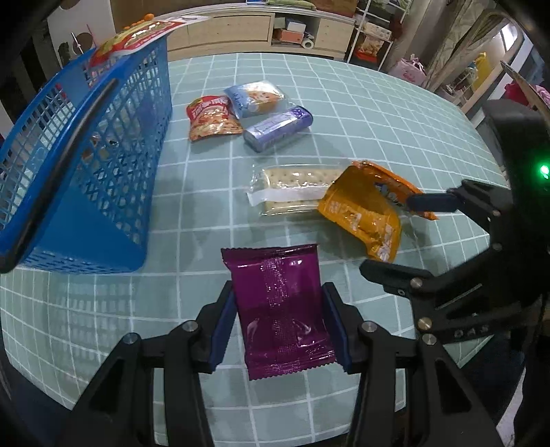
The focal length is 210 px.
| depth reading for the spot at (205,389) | 11.9 centimeters |
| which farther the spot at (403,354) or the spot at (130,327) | the spot at (130,327) |
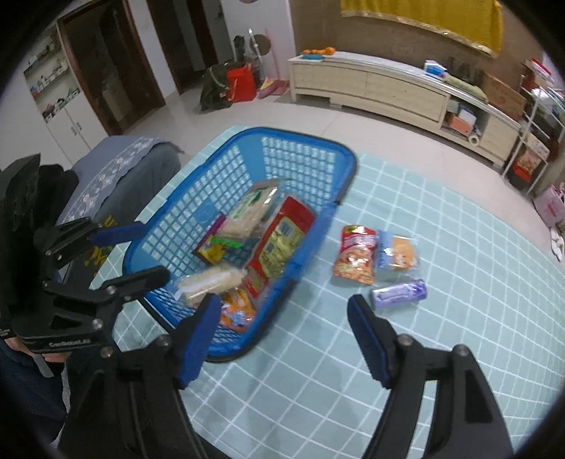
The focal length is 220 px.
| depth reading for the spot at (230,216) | 29.6 centimeters |
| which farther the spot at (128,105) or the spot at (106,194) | the spot at (128,105) |
